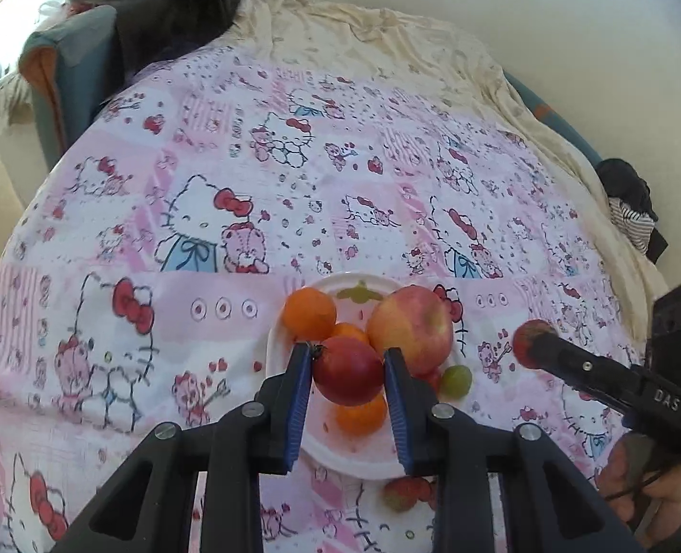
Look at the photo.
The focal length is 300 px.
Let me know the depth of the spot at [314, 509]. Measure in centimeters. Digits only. 18.0
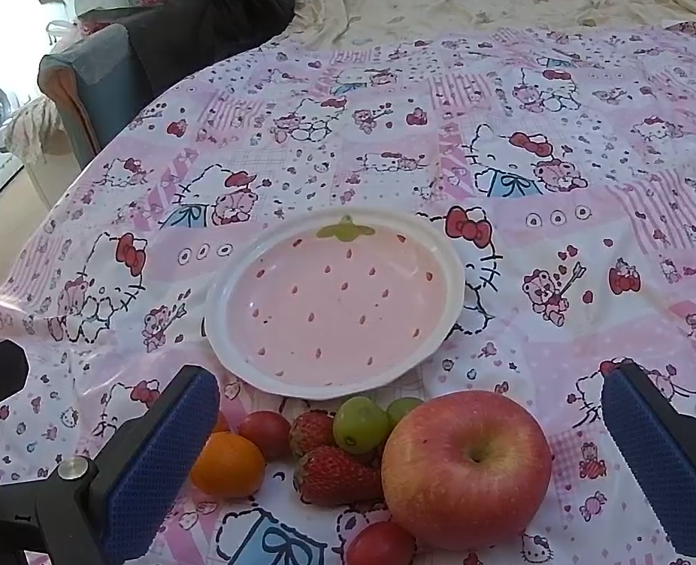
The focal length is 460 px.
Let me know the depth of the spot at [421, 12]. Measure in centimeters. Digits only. 102.6
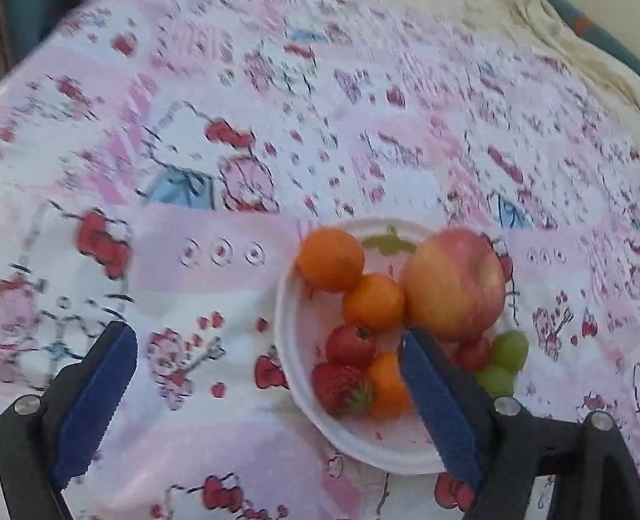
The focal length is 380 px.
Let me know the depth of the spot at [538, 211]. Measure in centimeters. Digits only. 37.6
